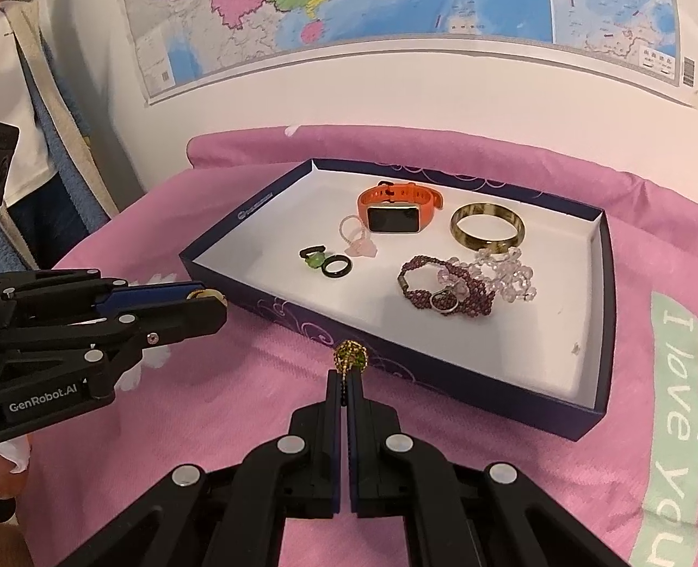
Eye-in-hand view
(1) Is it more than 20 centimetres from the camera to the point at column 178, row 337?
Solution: no
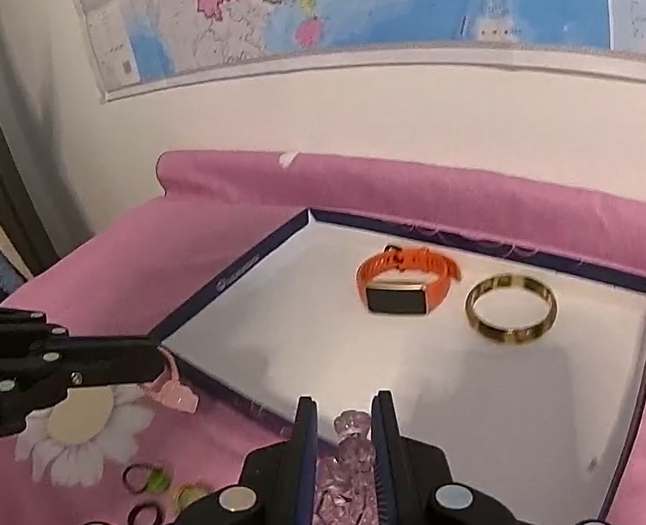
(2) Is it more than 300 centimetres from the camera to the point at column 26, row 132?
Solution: no
